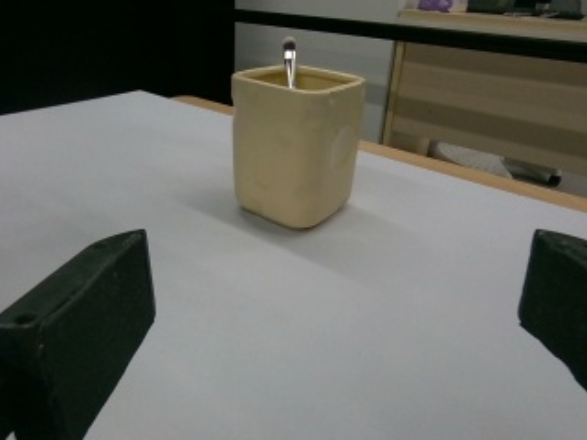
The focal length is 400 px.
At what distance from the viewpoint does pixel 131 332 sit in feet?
0.27

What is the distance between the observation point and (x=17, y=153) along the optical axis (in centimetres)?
42.9

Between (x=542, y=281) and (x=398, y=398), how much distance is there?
0.431 ft

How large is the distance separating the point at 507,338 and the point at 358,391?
0.10 meters

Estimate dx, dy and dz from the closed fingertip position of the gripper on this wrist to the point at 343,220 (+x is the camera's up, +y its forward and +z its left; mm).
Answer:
(6, 221, -32)

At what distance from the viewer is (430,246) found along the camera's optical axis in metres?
0.30

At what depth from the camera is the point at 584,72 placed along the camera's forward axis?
1.13 metres

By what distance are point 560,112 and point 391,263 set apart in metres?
1.25

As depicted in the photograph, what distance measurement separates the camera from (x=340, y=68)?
1.55 metres

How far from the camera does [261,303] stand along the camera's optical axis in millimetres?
241

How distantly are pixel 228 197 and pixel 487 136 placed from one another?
128.0cm

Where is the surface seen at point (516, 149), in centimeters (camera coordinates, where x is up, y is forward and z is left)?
(24.0, 133.7, -75.8)

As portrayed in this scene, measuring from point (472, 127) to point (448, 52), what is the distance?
27.0cm

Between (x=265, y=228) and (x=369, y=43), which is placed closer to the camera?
(x=265, y=228)

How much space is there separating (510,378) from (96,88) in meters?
1.38

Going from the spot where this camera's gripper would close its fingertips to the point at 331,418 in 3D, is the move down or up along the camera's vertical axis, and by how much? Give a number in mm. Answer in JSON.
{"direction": "down", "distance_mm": 82}

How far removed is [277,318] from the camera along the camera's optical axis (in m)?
0.23

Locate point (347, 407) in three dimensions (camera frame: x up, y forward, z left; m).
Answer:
(-0.086, 0.182, -0.025)

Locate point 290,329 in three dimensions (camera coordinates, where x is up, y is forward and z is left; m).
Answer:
(-0.061, 0.224, 0.001)

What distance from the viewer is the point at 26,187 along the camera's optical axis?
35.8cm

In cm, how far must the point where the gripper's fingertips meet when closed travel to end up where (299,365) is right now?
11.3

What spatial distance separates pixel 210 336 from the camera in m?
0.22

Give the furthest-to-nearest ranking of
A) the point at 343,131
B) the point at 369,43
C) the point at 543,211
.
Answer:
the point at 369,43
the point at 543,211
the point at 343,131

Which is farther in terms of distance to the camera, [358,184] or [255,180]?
[358,184]

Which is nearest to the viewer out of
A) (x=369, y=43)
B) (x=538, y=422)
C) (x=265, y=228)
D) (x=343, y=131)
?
(x=538, y=422)

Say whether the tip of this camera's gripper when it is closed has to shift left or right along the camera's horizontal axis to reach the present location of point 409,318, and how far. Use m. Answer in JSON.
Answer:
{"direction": "right", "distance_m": 0.059}

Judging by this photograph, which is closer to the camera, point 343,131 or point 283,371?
point 283,371
